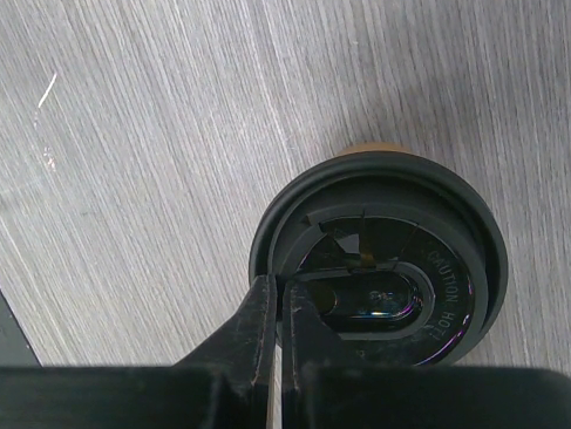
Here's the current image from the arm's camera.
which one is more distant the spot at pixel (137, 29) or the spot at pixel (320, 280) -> the spot at pixel (137, 29)
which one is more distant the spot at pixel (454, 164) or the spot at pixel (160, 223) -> the spot at pixel (160, 223)
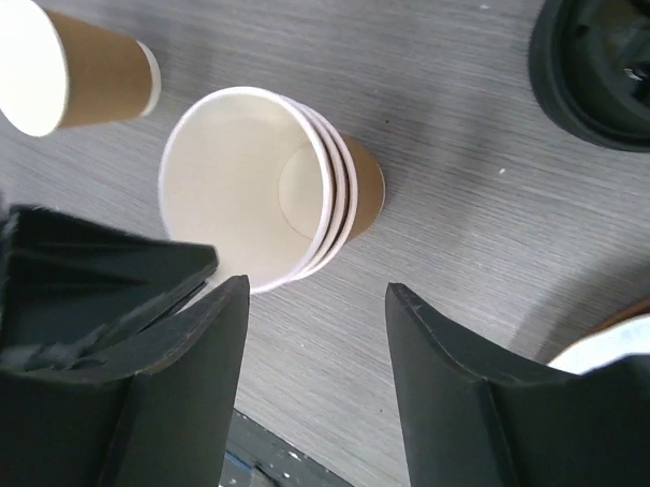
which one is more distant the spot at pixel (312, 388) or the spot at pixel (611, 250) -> the spot at pixel (312, 388)
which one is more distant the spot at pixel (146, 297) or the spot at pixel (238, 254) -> the spot at pixel (238, 254)
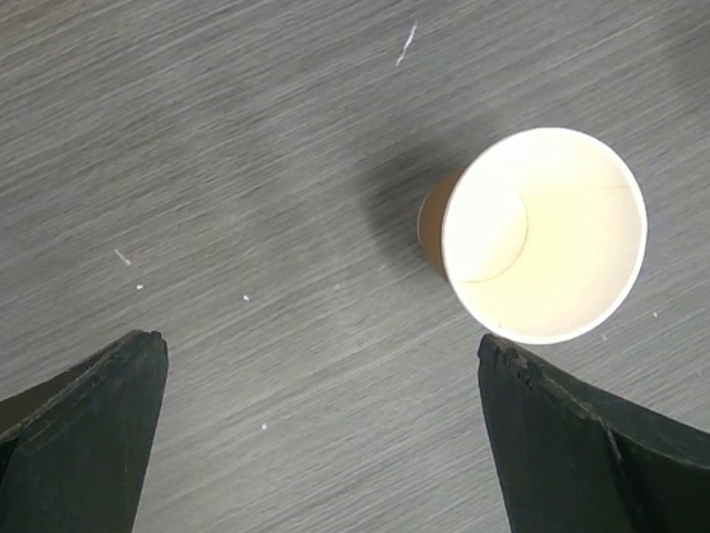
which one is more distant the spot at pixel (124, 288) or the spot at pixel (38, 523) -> the spot at pixel (124, 288)
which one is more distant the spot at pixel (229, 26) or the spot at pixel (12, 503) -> the spot at pixel (229, 26)
